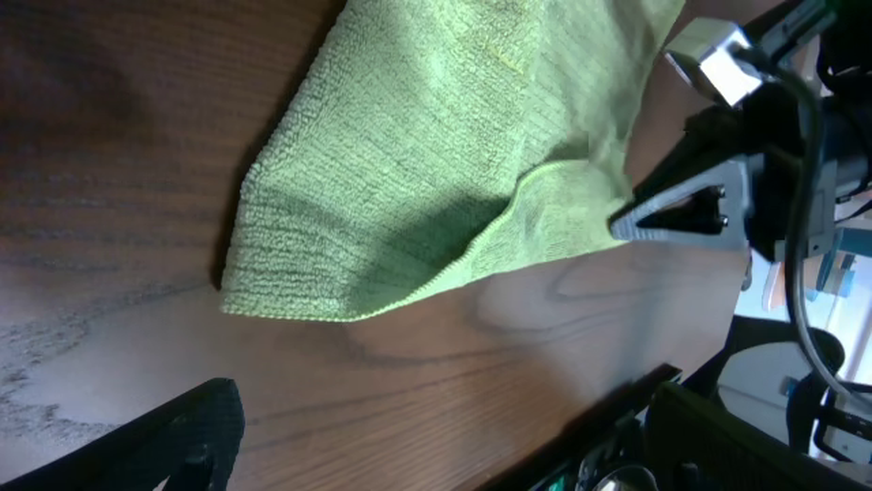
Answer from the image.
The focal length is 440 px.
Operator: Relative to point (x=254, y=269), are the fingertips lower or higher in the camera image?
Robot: In the camera image, the fingertips appear lower than point (x=254, y=269).
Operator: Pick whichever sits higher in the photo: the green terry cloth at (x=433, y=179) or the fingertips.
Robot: The green terry cloth at (x=433, y=179) is higher in the photo.
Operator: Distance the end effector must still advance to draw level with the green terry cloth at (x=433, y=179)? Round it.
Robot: Around 15 centimeters to go.
